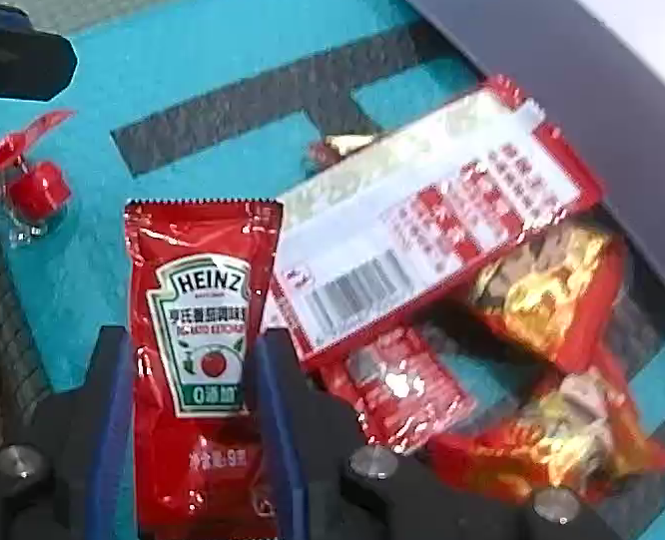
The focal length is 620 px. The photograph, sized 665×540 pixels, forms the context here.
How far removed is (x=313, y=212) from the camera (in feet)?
0.546

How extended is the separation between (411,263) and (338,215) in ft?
0.079

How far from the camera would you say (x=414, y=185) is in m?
0.168

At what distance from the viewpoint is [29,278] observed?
17.9 centimetres

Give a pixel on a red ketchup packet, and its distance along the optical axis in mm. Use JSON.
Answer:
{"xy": [203, 370], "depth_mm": 117}

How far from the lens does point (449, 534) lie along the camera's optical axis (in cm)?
6.9

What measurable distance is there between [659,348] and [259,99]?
0.584ft

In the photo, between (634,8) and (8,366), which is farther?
(634,8)

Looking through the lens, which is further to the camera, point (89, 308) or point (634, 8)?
point (634, 8)

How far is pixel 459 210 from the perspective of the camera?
164 millimetres

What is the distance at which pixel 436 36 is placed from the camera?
261 mm

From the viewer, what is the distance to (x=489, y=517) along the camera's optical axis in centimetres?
7.8

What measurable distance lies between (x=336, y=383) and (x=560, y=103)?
0.136 meters

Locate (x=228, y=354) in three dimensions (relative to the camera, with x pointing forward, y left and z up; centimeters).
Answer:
(11.9, 2.0, -1.7)

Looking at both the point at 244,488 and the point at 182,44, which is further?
the point at 182,44

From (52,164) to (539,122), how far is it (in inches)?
6.46

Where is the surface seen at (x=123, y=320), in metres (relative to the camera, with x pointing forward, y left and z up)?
(0.175, 0.062, -0.016)

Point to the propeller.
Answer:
(23, 176)

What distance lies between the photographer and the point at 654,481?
0.176 m
